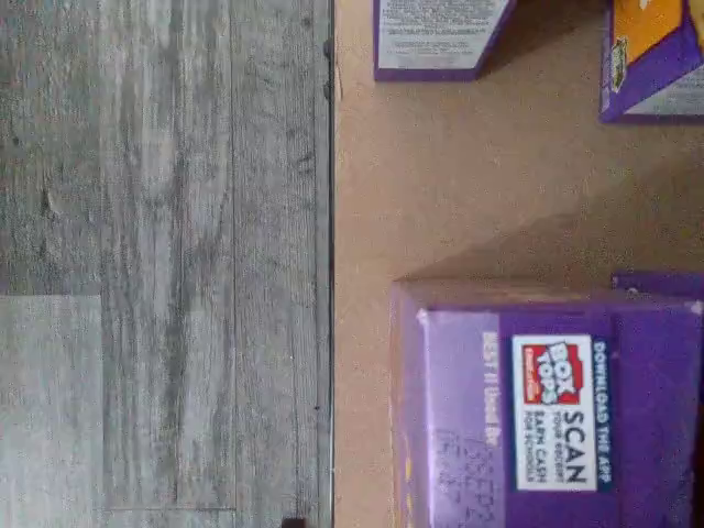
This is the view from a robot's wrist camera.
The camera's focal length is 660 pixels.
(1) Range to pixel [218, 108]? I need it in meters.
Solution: 0.381 meters
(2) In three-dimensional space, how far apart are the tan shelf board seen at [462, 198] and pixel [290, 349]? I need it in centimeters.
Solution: 13.9 centimeters
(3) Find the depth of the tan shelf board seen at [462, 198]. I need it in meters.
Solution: 0.311 meters
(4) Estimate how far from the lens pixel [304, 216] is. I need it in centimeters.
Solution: 38.2 centimeters
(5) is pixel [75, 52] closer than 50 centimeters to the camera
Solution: Yes
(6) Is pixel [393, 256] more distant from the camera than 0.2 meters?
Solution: Yes
